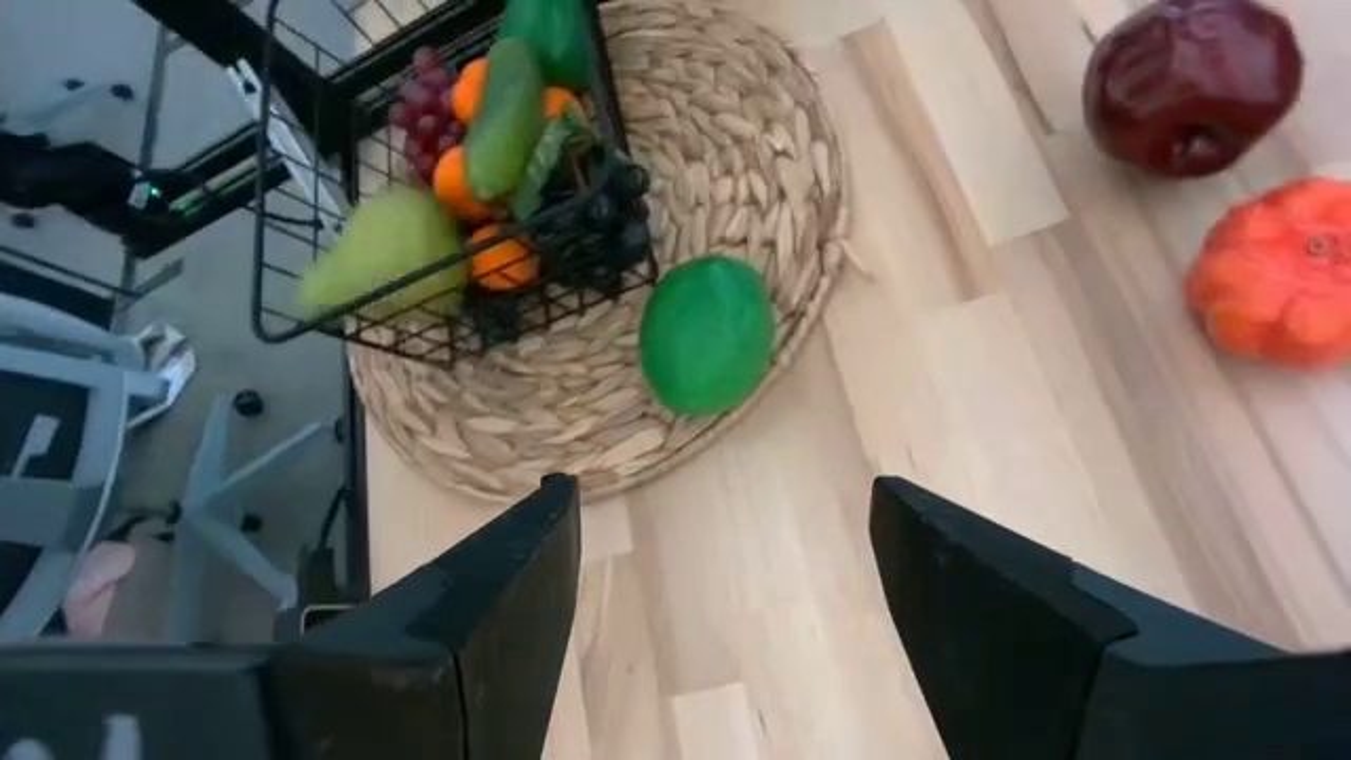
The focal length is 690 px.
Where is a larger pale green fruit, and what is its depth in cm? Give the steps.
Location: (706, 334)
Endpoints: (707, 258), (707, 412)
Apparent size = 412 - 258 = 154 px
True size ≈ 7.8 cm
Depth = focal length · true size / apparent size = 690 · 7.8 / 154 = 34.9 cm
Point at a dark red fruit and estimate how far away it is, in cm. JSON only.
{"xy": [1193, 77], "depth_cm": 28.3}
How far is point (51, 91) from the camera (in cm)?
270.4
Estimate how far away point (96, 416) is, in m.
1.164
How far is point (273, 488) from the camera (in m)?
1.654
